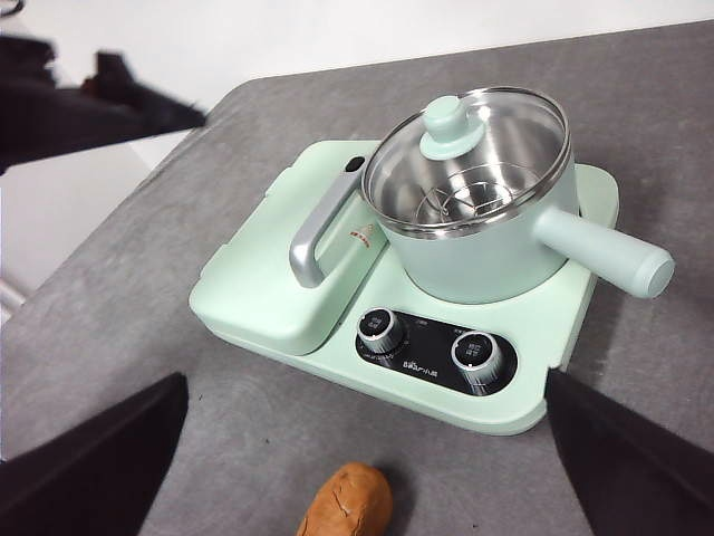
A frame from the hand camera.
For this image, determine the depth of the point at <322, 65>. Measure in centimetres. Format: JSON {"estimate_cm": 95.1}
Depth to the point at <456, 236>, please. Measure in centimetres. Format: JSON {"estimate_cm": 34.2}
What's the depth to the point at <126, 203> (centimetres)? Format: JSON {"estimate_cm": 91.3}
Less than 20 cm from the camera: is that where the point at <414, 515> is? Format: JSON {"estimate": false}
Work out whether the point at <653, 432> or the point at <200, 252> is the more distant one. Format: JSON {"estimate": "point at <200, 252>"}
How far from the point at <456, 236> is the point at <126, 203> (centimetres)? Format: JSON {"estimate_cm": 76.1}
